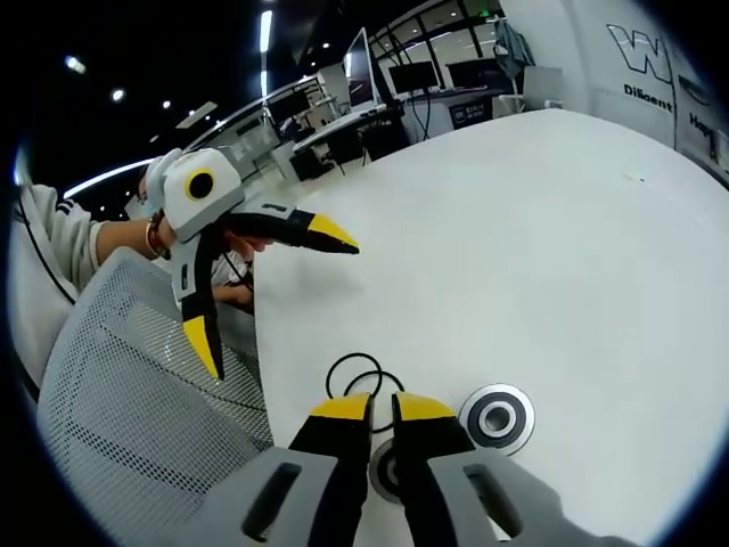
**Question:** Taking 6 cm as the threshold, is the dark hub @ (498, 416) beyond it from the camera? (Y/N)
**Answer:** Y.

**Question:** Where along the depth axis is the surface at (310, 386), counting from the camera (centimetres)?
**Answer:** 16.9

**Question:** Quick one: depth of the surface at (532, 434) (centimetres)?
**Answer:** 9.3

**Question:** Along the viewing direction, how far away is the surface at (522, 115) (centimetres)?
**Answer:** 54.2

